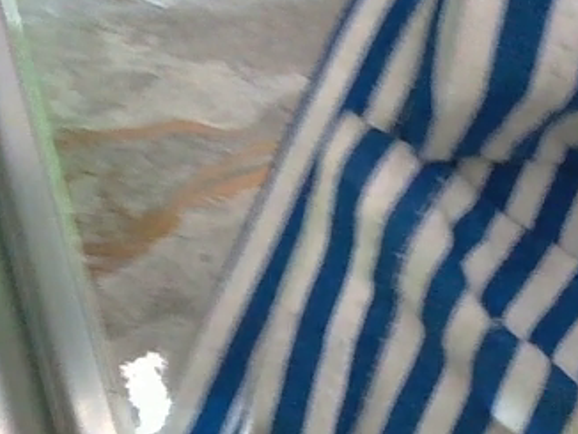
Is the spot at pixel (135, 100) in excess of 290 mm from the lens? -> no
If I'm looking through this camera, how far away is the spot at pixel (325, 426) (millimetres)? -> It's roughly 105 mm from the lens.
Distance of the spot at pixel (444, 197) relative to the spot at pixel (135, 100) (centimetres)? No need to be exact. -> About 6 cm, straight-line.
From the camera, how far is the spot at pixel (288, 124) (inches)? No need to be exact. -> Roughly 5 in from the viewpoint.
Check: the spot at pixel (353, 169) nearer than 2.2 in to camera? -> no
